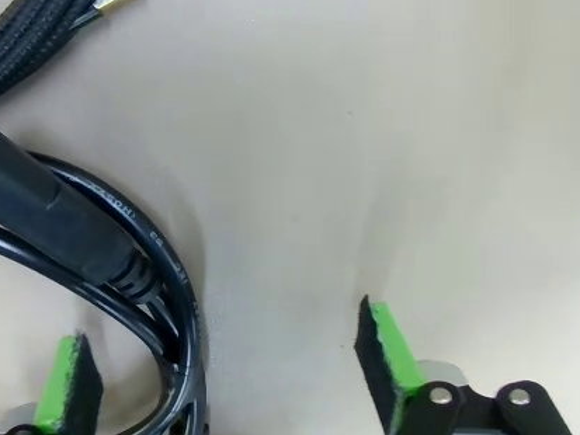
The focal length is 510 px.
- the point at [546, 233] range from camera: 160 millimeters
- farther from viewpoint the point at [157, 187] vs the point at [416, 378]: The point at [157, 187]
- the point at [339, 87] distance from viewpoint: 131 millimeters
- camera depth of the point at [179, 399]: 147 millimeters
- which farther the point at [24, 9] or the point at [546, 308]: The point at [546, 308]
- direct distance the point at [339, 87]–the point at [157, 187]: 56 millimeters
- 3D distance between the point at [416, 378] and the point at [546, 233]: 80 millimeters
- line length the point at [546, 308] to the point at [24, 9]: 195 millimeters
